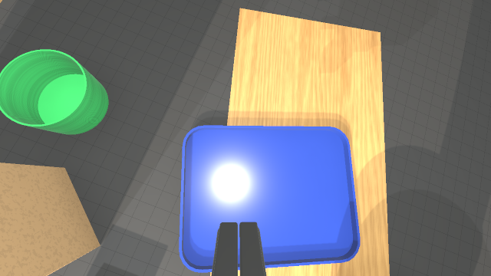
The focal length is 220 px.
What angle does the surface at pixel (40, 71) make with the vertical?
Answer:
3 deg
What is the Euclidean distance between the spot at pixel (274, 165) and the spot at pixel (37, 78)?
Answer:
29cm
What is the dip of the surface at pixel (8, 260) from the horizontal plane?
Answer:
90 deg
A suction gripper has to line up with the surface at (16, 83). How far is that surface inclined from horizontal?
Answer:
88 deg
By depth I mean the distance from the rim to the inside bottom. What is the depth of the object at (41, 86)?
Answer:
5cm
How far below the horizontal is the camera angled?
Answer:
77 deg
